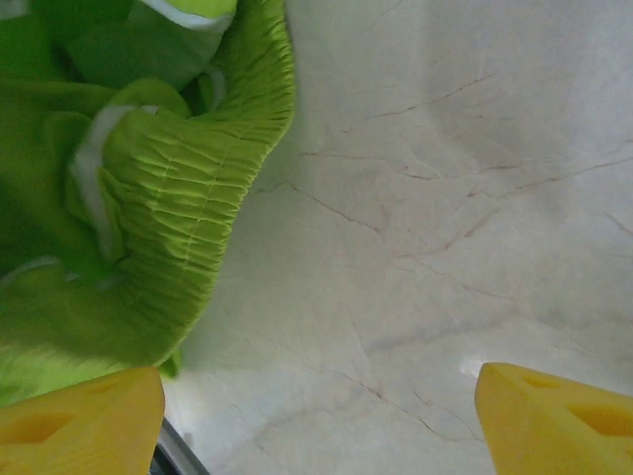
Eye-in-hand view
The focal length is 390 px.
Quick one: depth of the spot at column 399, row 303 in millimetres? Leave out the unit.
143
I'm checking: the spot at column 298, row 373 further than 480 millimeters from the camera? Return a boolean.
false
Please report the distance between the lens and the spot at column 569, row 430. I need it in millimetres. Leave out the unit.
61
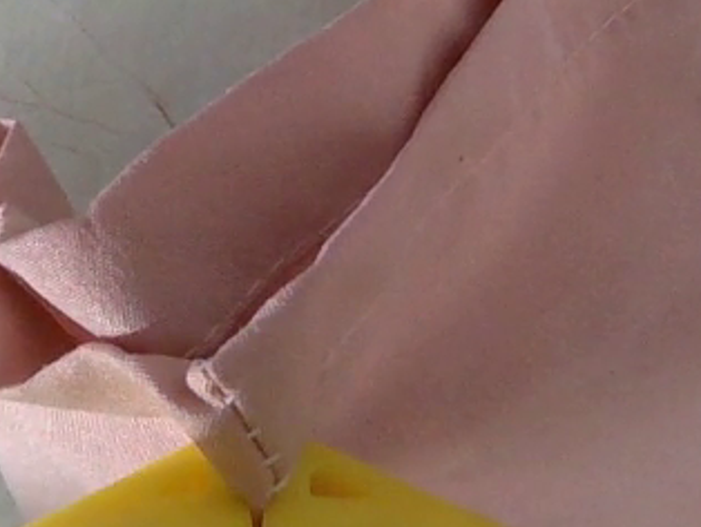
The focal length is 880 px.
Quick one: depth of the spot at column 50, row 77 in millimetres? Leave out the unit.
165
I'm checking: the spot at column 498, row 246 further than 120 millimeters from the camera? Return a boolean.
true
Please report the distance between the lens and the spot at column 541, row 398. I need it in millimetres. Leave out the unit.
199
